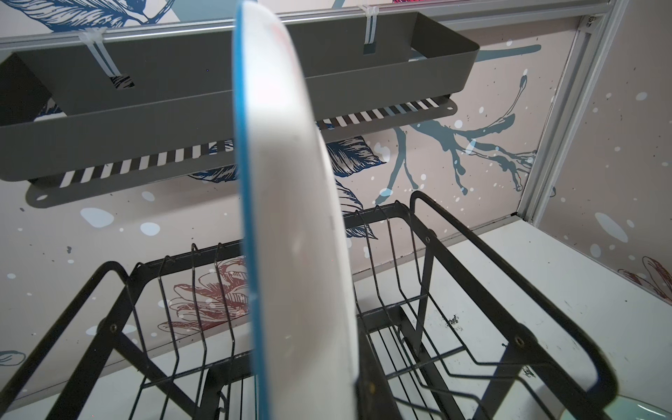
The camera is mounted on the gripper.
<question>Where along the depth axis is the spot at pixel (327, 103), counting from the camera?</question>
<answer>19.8 centimeters</answer>
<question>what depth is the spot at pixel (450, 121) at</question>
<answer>45.3 centimeters</answer>
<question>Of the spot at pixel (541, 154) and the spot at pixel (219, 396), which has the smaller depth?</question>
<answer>the spot at pixel (219, 396)</answer>
